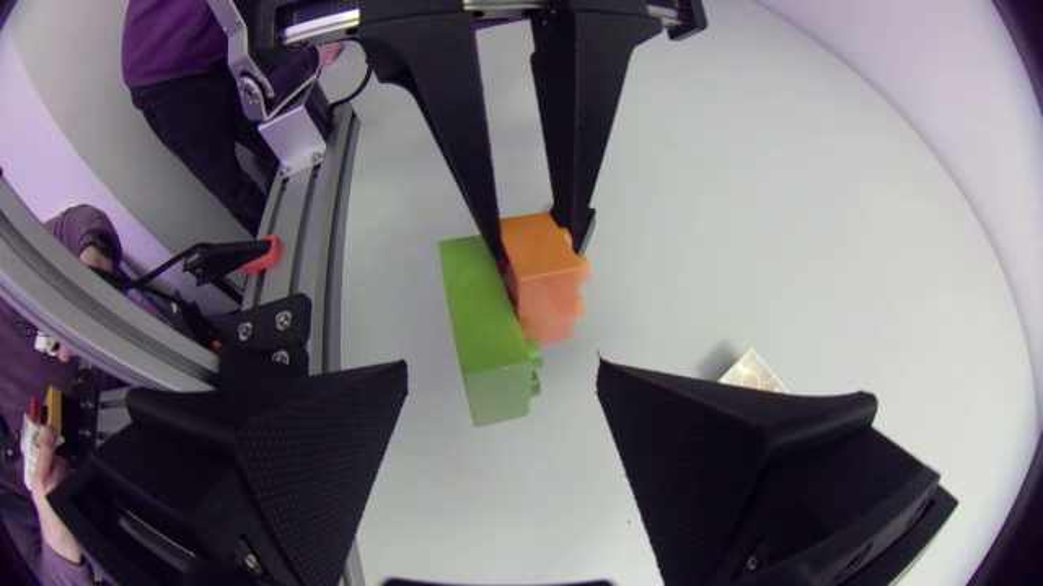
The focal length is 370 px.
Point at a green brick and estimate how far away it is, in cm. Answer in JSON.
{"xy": [501, 358], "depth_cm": 9.8}
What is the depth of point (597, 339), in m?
0.23
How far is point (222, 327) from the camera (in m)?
0.22
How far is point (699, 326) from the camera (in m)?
0.22
